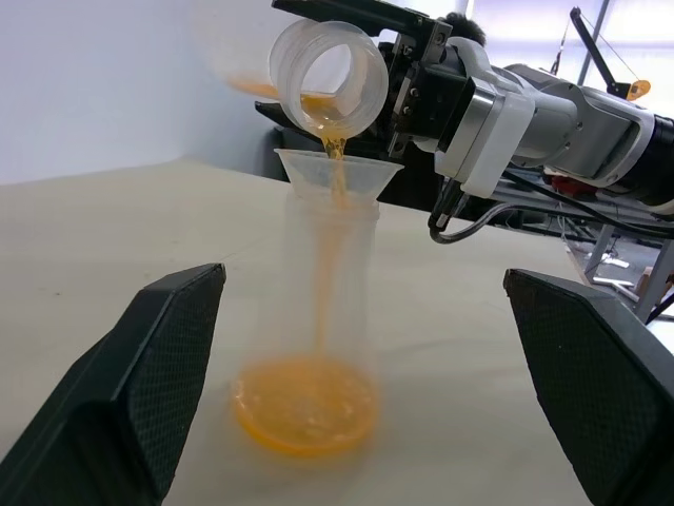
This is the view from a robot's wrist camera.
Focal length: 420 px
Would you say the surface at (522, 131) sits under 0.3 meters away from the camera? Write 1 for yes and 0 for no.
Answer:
1
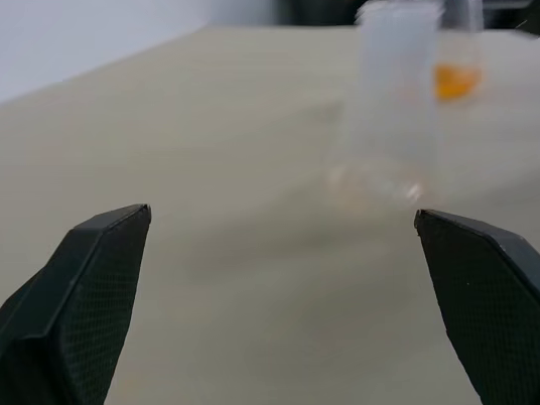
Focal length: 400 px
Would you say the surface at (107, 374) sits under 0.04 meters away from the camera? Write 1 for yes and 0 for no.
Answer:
0
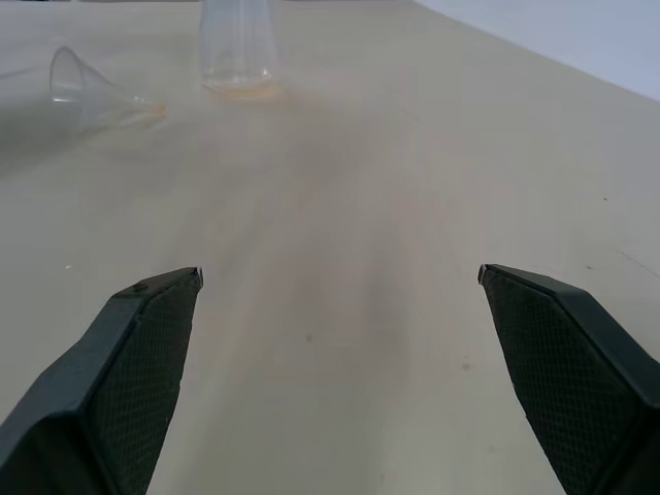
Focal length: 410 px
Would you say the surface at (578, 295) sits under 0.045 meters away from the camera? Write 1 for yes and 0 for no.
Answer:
0
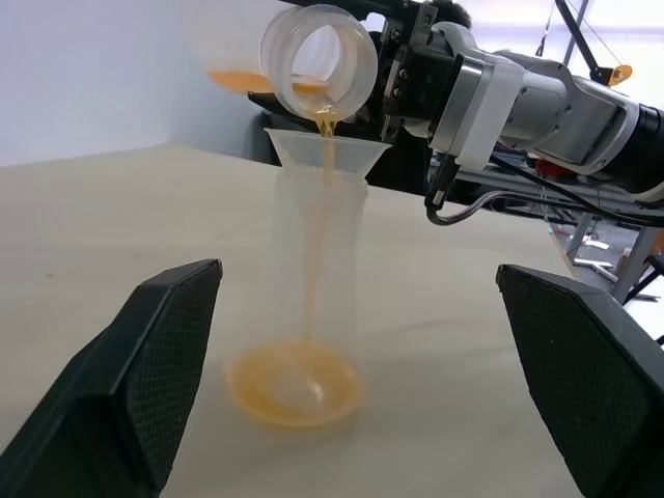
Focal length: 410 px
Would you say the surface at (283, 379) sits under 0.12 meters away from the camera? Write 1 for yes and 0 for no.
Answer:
0
